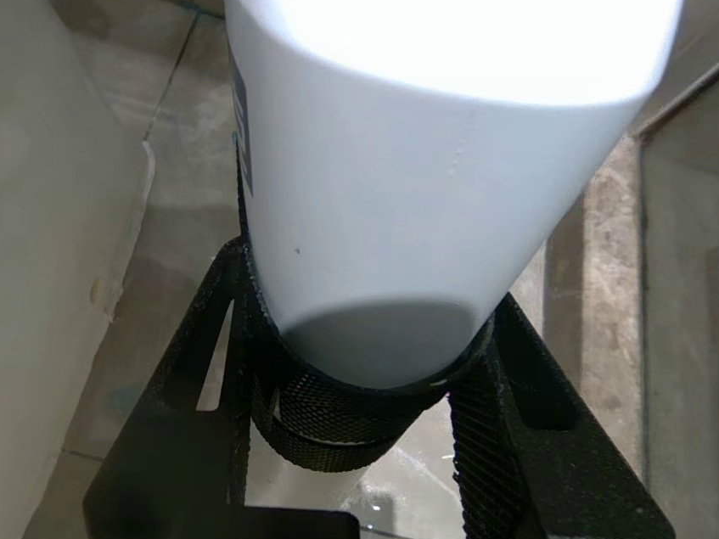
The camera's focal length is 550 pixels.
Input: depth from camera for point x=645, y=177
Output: Looks like 45.0 cm.
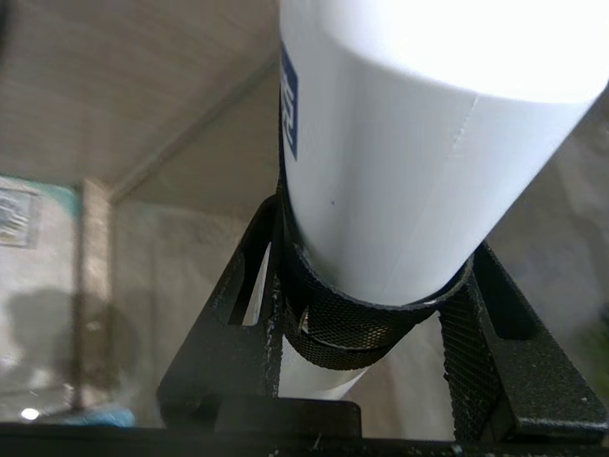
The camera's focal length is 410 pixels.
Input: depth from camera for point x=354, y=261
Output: Looks like 7.4 cm.
